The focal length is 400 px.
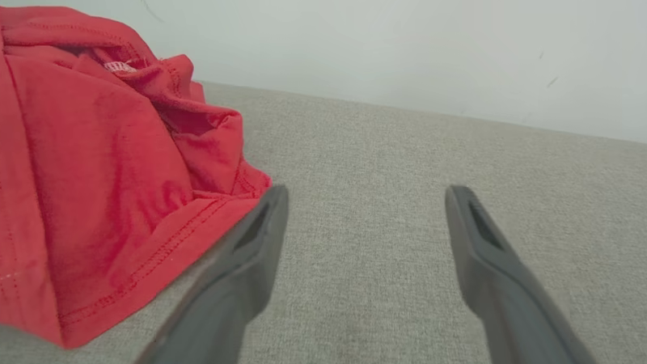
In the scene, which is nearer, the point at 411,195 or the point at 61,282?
the point at 61,282

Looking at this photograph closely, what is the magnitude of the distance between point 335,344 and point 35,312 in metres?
0.124

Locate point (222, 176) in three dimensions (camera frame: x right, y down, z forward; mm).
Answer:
(-61, -4, 249)

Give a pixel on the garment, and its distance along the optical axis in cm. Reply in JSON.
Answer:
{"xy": [24, 152], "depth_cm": 18.8}

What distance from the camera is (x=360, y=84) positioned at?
1.842 ft

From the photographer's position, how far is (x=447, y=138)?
34.6 cm

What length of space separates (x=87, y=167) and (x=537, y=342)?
21.1 centimetres

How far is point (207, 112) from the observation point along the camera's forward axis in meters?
0.257

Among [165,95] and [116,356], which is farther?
[165,95]

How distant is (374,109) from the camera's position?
385 millimetres

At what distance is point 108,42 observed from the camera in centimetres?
23.8

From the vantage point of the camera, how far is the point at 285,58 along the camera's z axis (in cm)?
54.6

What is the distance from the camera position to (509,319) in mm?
68

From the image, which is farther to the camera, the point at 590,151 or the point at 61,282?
the point at 590,151

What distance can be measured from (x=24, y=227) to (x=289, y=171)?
15.0 cm

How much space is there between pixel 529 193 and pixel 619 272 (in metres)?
0.078

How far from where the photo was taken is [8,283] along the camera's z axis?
166mm

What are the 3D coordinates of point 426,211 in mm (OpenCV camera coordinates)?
(67, 19, 259)
